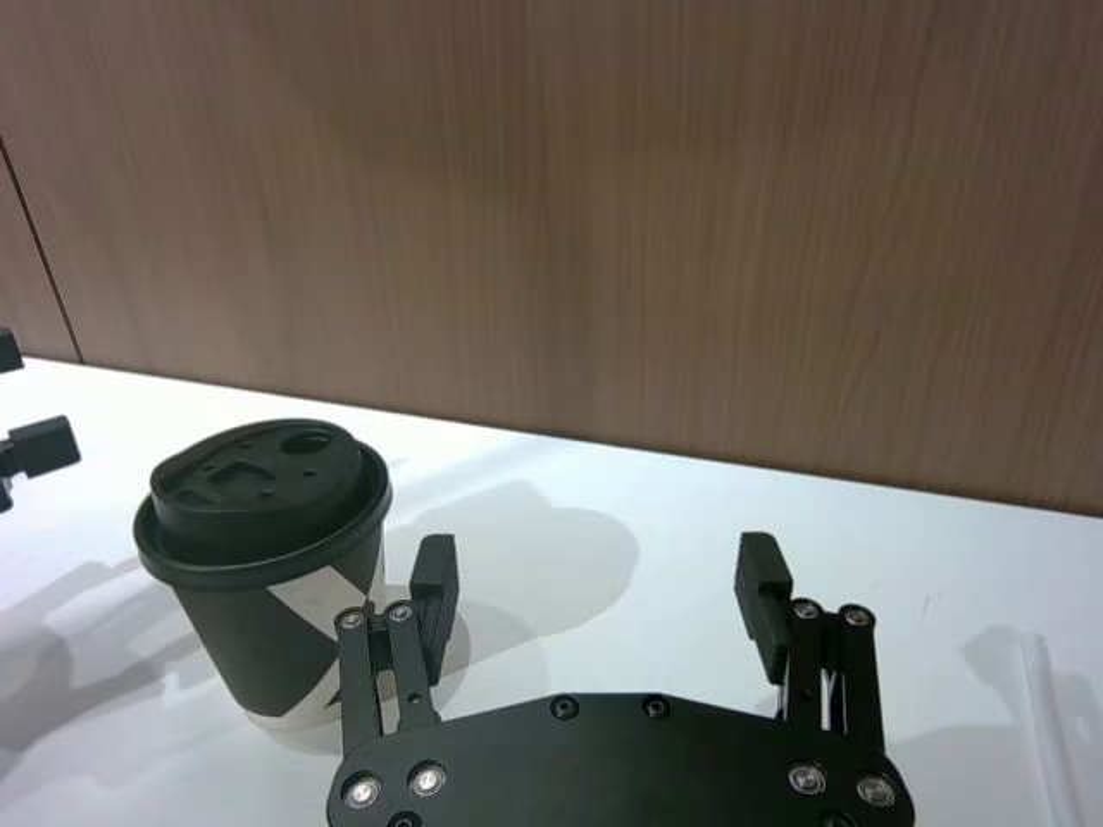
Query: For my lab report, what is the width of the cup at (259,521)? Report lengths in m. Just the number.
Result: 0.083
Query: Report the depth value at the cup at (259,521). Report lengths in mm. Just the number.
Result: 223
